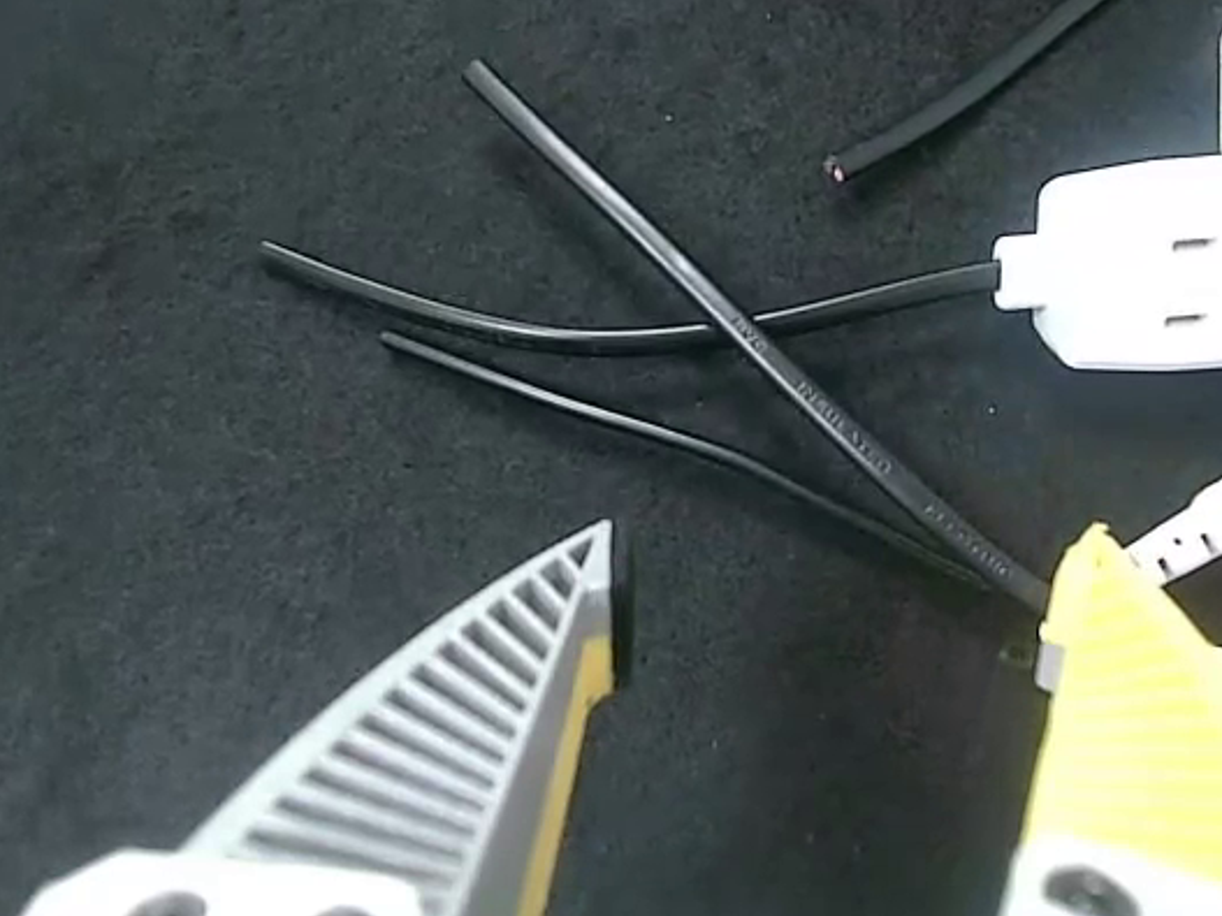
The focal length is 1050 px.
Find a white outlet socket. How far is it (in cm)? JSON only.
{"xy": [1213, 263], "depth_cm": 15.7}
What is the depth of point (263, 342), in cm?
18.2
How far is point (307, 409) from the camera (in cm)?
17.9
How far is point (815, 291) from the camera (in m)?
0.182
